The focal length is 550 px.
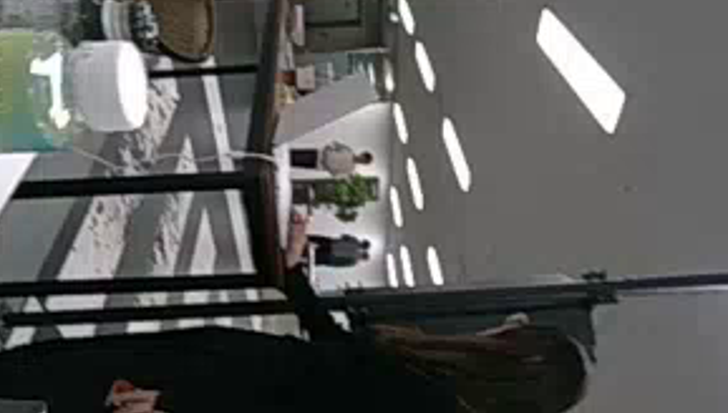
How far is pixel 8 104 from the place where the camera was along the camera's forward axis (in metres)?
0.20

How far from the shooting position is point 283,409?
3.467 ft

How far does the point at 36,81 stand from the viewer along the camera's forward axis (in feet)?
0.68

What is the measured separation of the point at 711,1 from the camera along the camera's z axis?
238.8 cm

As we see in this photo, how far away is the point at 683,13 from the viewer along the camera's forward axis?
100.24 inches
